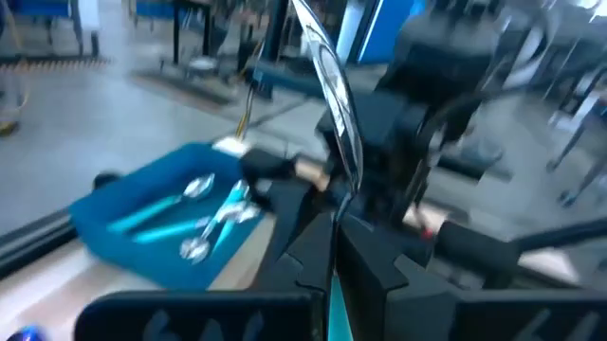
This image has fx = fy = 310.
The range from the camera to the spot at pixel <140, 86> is 360 centimeters.
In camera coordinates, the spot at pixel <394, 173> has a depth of 19 centimeters.
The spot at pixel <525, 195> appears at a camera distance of 290 centimeters.
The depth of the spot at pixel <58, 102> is 277 centimeters.
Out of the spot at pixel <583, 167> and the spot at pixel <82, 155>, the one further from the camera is the spot at pixel <583, 167>.
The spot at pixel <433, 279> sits 6 centimeters from the camera.
